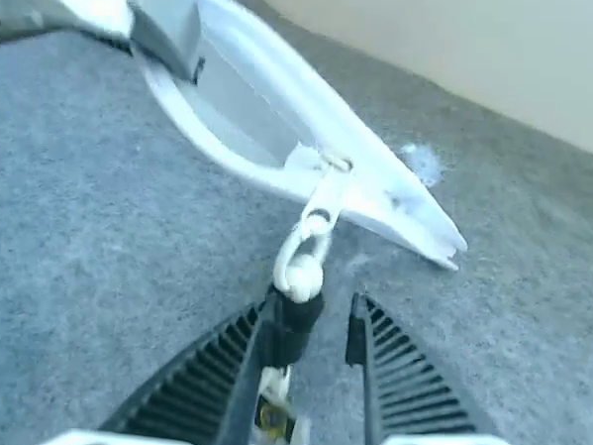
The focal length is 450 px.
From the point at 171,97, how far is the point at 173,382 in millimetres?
103

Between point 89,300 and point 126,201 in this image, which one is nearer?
point 89,300

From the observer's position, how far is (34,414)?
21.7 centimetres

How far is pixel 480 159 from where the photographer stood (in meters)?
0.42

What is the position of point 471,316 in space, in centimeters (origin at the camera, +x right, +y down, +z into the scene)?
(10.9, 5.8, 27.3)

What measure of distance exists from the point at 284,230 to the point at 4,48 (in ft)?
1.39

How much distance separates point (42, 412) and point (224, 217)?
15.9 centimetres

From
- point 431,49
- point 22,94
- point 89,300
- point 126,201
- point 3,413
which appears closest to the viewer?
point 3,413

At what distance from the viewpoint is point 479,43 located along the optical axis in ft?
1.58

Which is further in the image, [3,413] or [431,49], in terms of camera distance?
[431,49]

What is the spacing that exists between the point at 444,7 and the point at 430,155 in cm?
19.9

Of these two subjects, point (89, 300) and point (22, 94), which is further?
point (22, 94)

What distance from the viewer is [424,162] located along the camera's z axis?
403mm

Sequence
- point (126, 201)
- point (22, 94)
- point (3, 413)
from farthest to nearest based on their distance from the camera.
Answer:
point (22, 94)
point (126, 201)
point (3, 413)

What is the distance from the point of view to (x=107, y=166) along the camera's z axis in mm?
361

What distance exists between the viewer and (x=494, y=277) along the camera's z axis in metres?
0.30

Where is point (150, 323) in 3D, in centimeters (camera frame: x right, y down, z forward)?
(-8.3, 5.7, 25.8)

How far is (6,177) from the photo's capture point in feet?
1.12

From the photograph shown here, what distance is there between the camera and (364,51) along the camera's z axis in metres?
0.60

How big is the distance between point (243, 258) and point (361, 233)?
0.09m

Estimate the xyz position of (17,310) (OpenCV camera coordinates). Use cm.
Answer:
(-15.7, 5.0, 25.9)

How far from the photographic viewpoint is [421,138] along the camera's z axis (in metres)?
0.43

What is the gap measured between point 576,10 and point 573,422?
36.4cm
